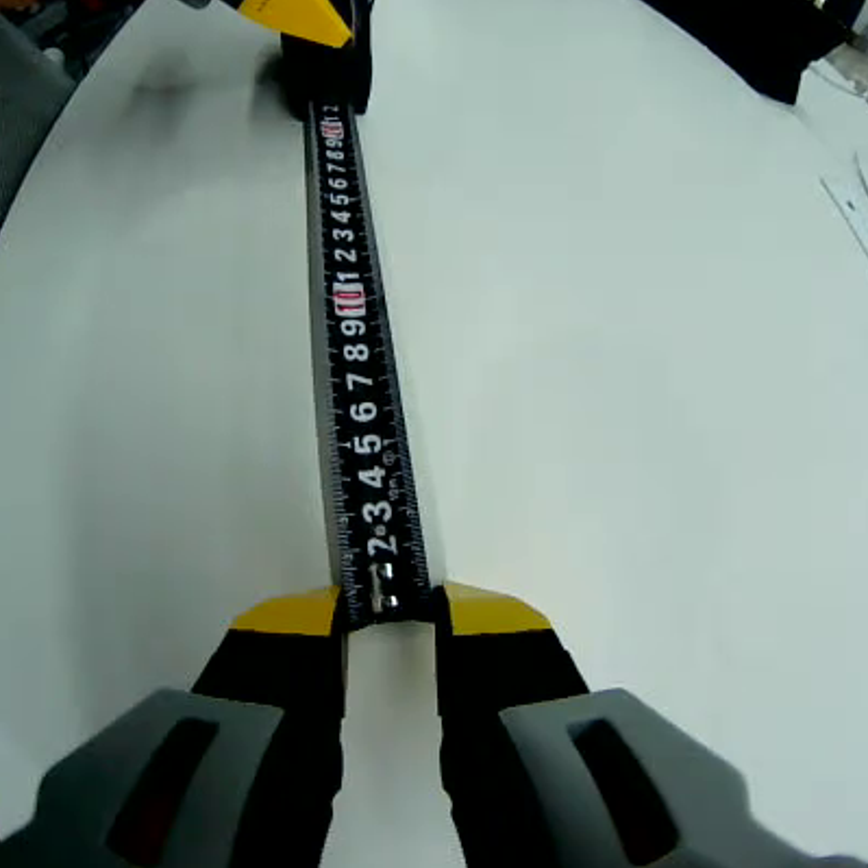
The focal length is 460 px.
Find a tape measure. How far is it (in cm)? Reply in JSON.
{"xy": [366, 462], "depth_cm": 12.6}
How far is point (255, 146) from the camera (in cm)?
20.2
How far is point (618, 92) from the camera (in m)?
0.226
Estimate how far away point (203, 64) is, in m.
0.248
